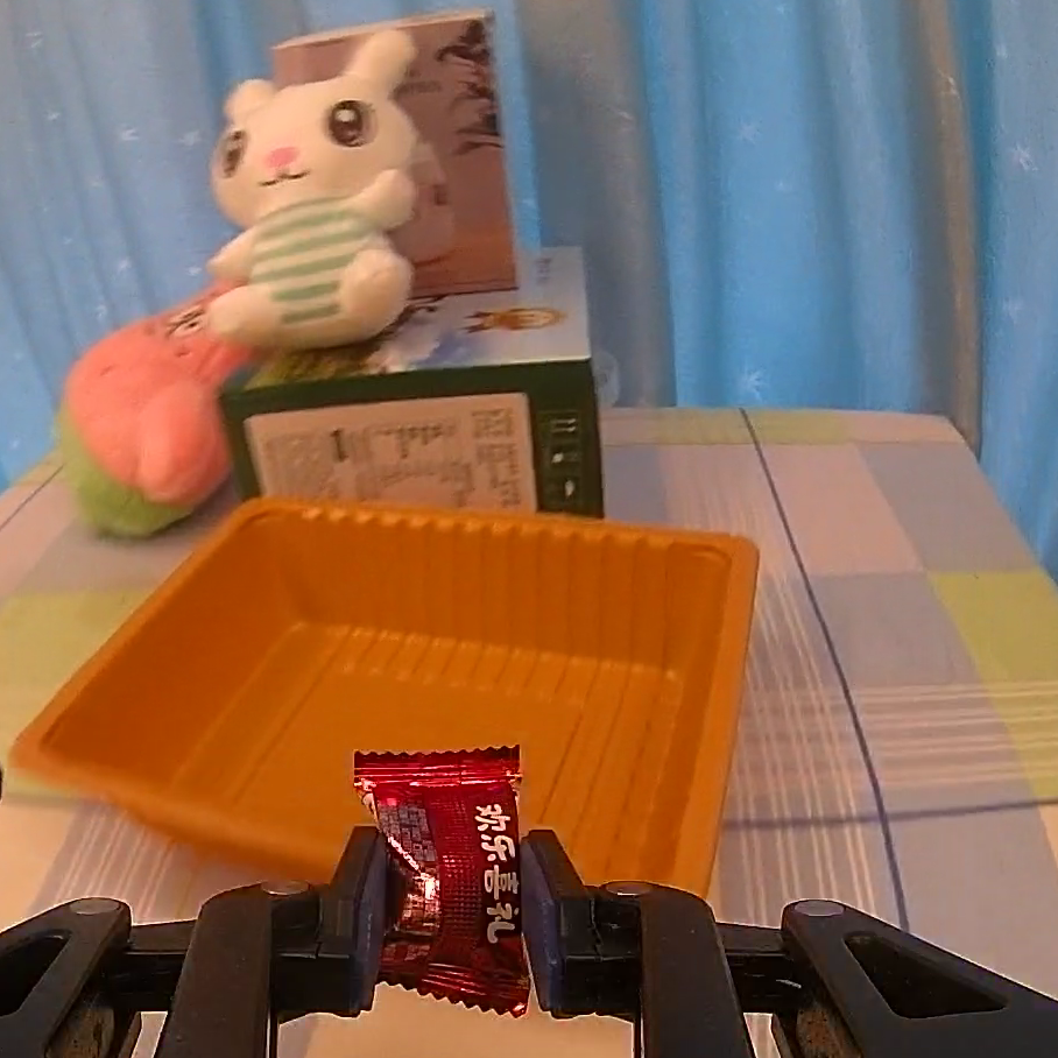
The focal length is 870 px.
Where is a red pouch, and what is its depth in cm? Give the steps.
Location: (444, 811)
Endpoints: (436, 753), (447, 998)
Span in pixels = √((447 - 436)² + (998 - 753)²) = 245 px
True span ≈ 3.7 cm
Depth = focal length · true span / span in pixels = 870 · 3.7 / 245 = 13.1 cm
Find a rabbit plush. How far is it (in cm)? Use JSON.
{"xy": [315, 185], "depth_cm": 41.4}
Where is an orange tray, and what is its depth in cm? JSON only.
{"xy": [322, 632], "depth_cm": 46.9}
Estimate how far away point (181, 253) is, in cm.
81.9
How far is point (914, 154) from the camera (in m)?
0.500
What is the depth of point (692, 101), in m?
0.562
